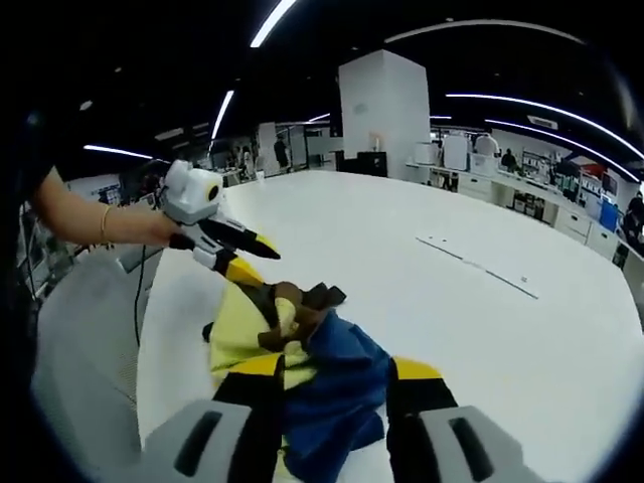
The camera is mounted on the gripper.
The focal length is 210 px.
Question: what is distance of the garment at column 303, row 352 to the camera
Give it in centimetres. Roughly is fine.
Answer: 15 cm

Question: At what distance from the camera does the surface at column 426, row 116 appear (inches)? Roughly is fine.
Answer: 90 in

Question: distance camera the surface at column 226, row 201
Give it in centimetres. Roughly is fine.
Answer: 97 cm

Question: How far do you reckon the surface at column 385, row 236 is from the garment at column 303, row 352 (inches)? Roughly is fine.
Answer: 14 in

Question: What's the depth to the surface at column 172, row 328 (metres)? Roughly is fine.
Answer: 0.24 m

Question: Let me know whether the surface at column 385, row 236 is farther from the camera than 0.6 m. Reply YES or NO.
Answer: NO

